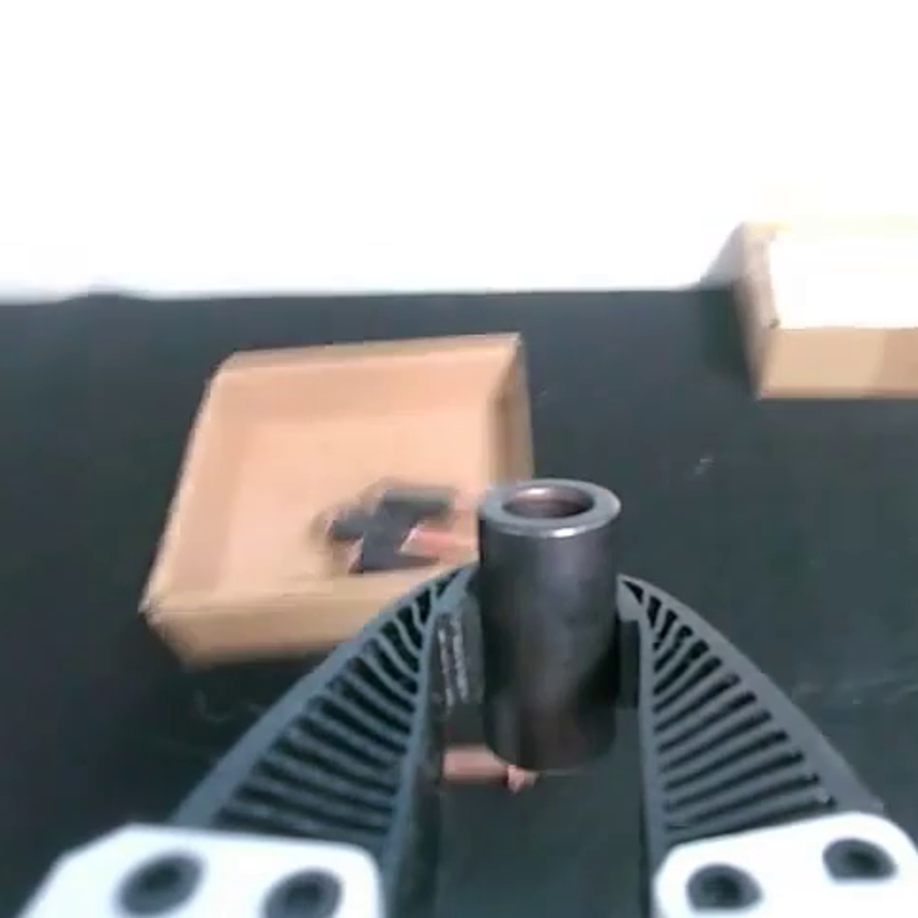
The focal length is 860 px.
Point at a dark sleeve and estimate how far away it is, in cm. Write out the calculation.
Location: (546, 612)
Opposite edges: (545, 773), (548, 479)
Size in the image = √((548 - 545)² + (773 - 479)²) = 294 px
Actual size ≈ 4.2 cm
Depth = focal length · actual size / size in the image = 860 · 4.2 / 294 = 12.3 cm
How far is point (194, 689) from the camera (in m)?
0.382
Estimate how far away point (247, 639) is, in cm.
37.7
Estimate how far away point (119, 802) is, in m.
0.347
